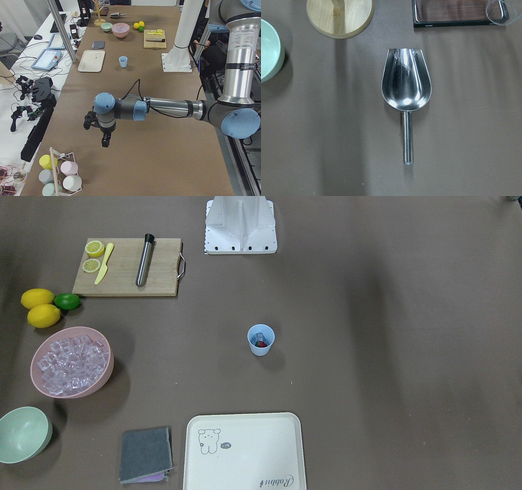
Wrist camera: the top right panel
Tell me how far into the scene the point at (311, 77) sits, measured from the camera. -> 0.404 m.
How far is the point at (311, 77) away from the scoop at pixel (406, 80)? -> 0.204 m or so.
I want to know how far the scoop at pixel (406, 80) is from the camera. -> I'd say 0.381 m.
